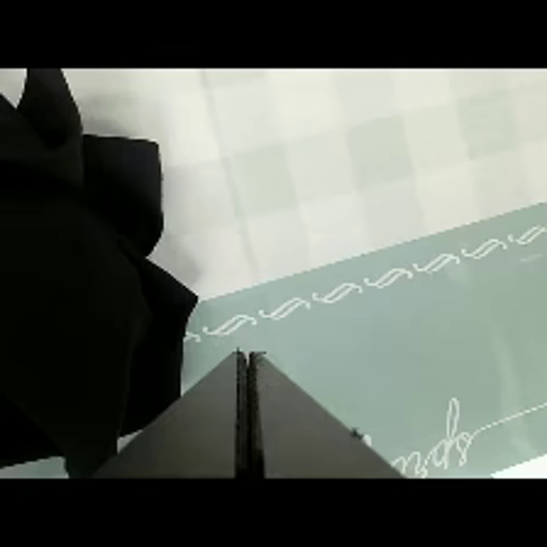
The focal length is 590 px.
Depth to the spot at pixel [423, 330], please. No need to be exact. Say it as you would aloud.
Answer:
Thirty-seven centimetres
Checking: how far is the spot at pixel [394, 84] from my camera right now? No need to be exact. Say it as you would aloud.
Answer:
Thirty-six centimetres
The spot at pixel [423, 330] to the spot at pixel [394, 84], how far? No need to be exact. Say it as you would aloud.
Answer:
Sixteen centimetres
